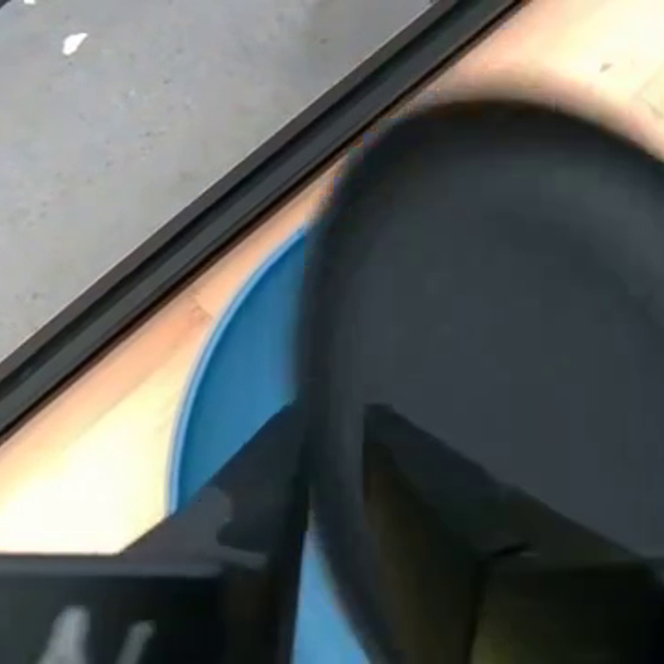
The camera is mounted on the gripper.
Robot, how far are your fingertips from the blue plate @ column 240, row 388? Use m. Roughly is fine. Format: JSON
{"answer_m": 0.13}

